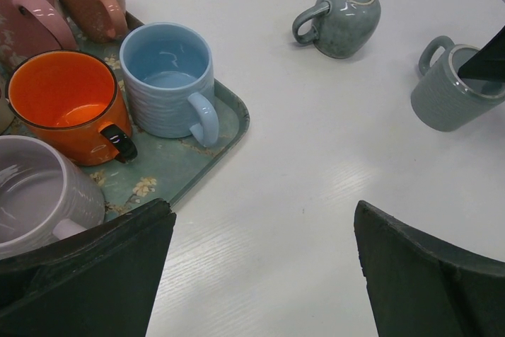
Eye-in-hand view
<question>Would the round grey mug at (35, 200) need to travel left to come in line with the gripper, which stays still? True or false?</question>
<answer>False.</answer>
<question>If the round grey mug stays put, which way does the handle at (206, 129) go to reach it, right or left?</question>
<answer>Left.</answer>
<question>To drag the handle across to the round grey mug, does it go up or down in the image?</question>
<answer>Down.</answer>
